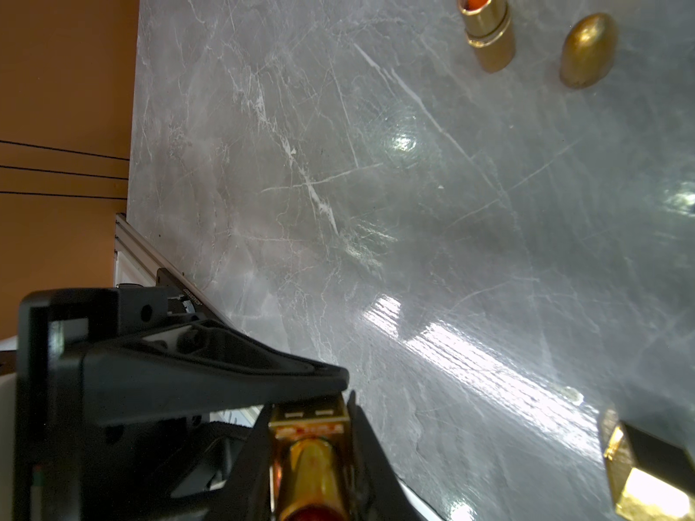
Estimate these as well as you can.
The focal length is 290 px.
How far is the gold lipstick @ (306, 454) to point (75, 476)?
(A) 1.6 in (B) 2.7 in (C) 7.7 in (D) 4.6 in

B

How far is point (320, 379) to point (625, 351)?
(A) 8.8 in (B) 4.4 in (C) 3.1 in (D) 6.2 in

D

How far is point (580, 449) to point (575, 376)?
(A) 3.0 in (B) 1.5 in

B

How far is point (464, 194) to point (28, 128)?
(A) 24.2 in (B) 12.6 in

A

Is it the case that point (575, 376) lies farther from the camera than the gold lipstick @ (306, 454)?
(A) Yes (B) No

A

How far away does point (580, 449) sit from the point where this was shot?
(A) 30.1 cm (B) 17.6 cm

B

